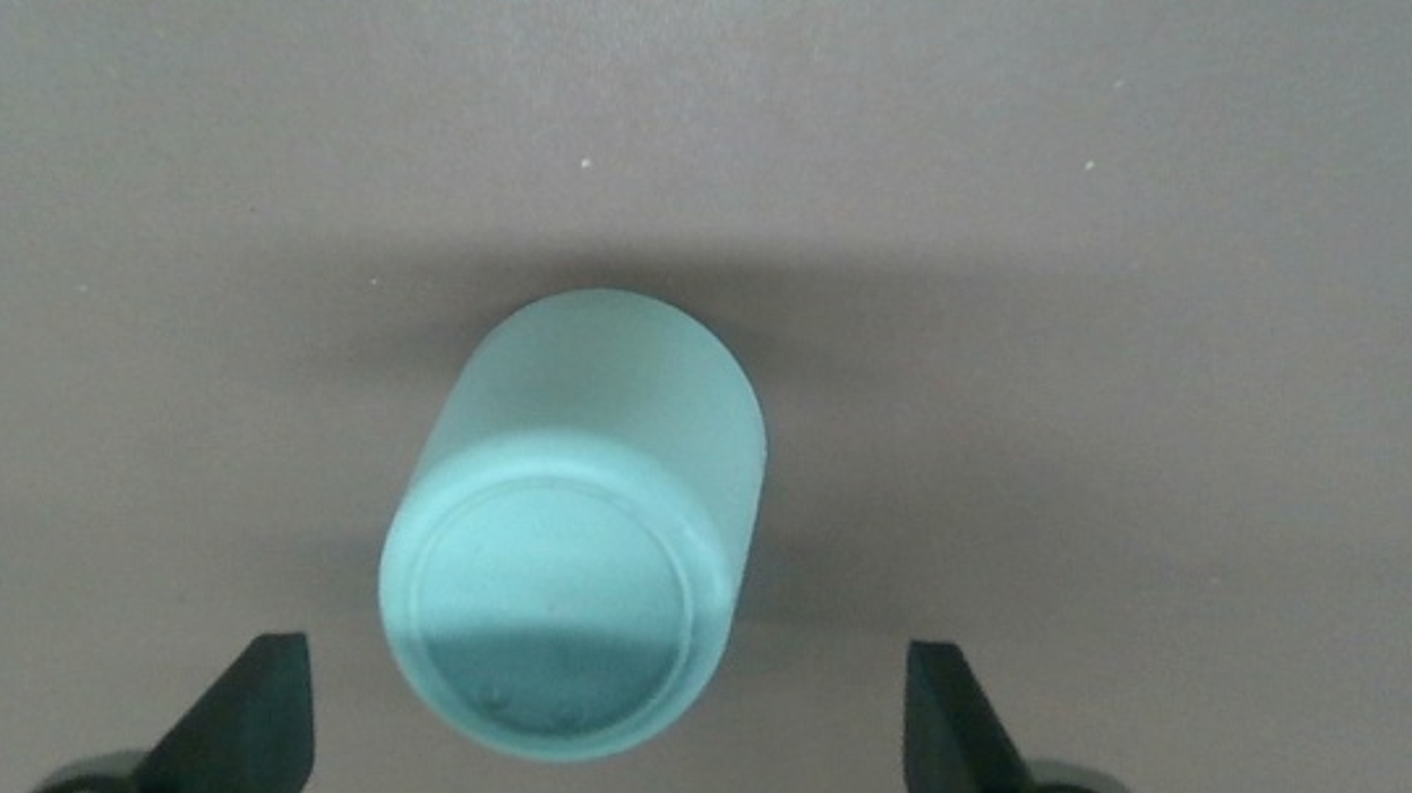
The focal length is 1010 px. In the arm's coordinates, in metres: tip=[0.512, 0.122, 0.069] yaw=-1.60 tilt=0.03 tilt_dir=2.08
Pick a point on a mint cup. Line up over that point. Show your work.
Mint cup: at (565, 554)
Where the gripper would land: (618, 666)
Error right in the image ≈ -0.008 m
Error up in the image ≈ 0.023 m
Image right, in the arm's axes = (cos(yaw), sin(yaw)) = (cos(-1.60), sin(-1.60)) = (-0.029, -1.000)
Image up, in the arm's axes = (-sin(yaw), cos(yaw)) = (1.000, -0.029)
Move = error right × image right + error up × image up = -0.008 × (-0.029, -1.000) + 0.023 × (1.000, -0.029) = (0.023, 0.007) m
Target = tip + move = (0.512, 0.122) + (0.023, 0.007) = (0.535, 0.129) m
Distance to move = √(0.023² + 0.007²) = 0.024 m
Lined up to begin with (within 0.02 m)? 0.024 ≥ 0.02, so no
